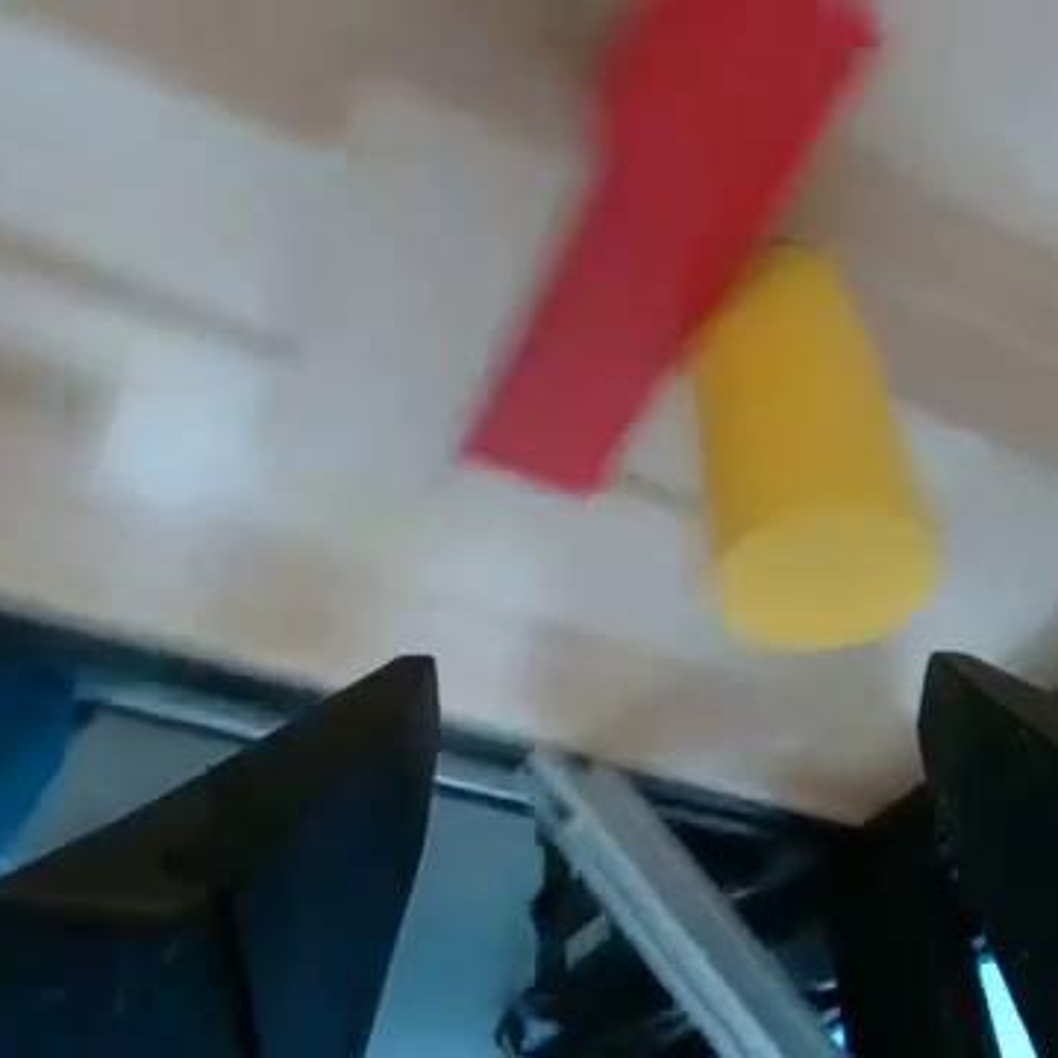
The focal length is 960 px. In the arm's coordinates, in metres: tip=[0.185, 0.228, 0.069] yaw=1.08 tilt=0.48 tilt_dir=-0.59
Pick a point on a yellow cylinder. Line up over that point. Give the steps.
Yellow cylinder: at (818, 486)
Going straight down, the gripper lands at: (682, 370)
Offset right in the picture: about 0.018 m
Offset up in the picture: about 0.005 m (measured parallel to the ground, though from here the point appears below the landing spot)
Picture right, in the arm's axes = (cos(yaw), sin(yaw)) = (cos(1.08), sin(1.08)) = (0.471, 0.882)
Picture up, in the arm's axes = (-sin(yaw), cos(yaw)) = (-0.882, 0.471)
Move = offset right * picture right + offset up * picture up = 0.018 * (0.471, 0.882) + 0.005 * (-0.882, 0.471) = (0.004, 0.018) m
Target = tip + move = (0.185, 0.228) + (0.004, 0.018) = (0.189, 0.246) m
Length of the move = sqrt(0.004^2 + 0.018^2) = 0.018 m
Lined up to begin with (within 0.02 m)? 0.018 < 0.02, so yes
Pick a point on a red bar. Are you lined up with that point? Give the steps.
Red bar: at (671, 221)
Going straight down, the gripper lands at: (682, 370)
Offset right in the picture: about -0.003 m
Offset up in the picture: about 0.020 m
Picture right, in the arm's axes = (cos(yaw), sin(yaw)) = (cos(1.08), sin(1.08)) = (0.471, 0.882)
Picture up, in the arm's axes = (-sin(yaw), cos(yaw)) = (-0.882, 0.471)
Move = offset right * picture right + offset up * picture up = -0.003 * (0.471, 0.882) + 0.020 * (-0.882, 0.471) = (-0.019, 0.007) m
Target = tip + move = (0.185, 0.228) + (-0.019, 0.007) = (0.166, 0.235) m
Length of the move = sqrt((-0.019)^2 + 0.007^2) = 0.02025 m
Lined up (within 0.02 m)? 0.02025 >= 0.02, so no
